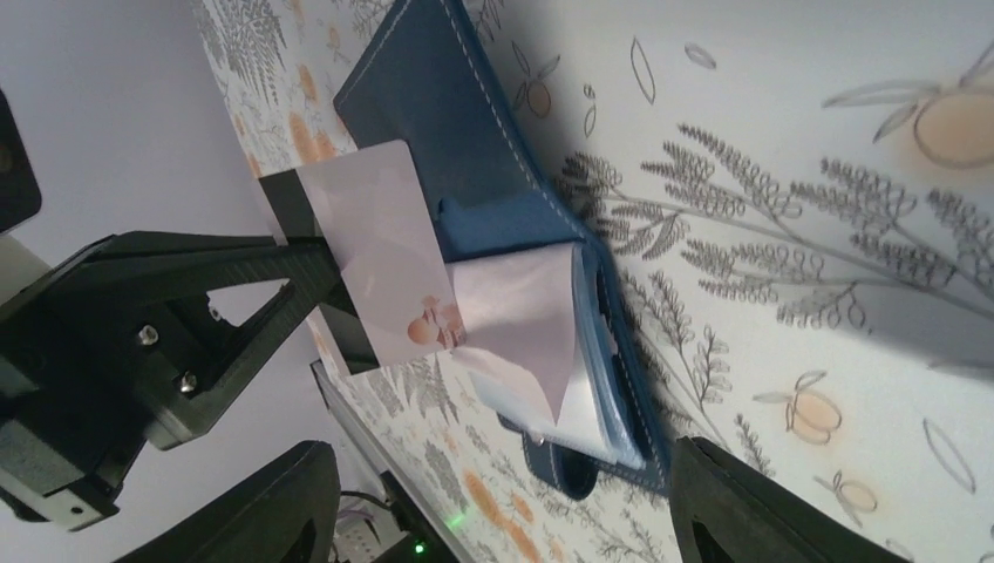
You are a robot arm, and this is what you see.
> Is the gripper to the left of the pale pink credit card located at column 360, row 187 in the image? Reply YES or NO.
NO.
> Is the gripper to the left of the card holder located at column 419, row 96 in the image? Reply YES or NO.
NO.
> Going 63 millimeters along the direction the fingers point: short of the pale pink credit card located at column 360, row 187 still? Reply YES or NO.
YES.
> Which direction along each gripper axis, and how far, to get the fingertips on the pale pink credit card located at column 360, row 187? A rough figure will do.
It's 5 centimeters left, 3 centimeters up and 10 centimeters forward.
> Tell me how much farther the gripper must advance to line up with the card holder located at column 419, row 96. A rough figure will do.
Around 9 centimeters forward.
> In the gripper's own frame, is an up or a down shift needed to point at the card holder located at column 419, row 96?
In the tool frame, the vertical direction toward the card holder located at column 419, row 96 is up.
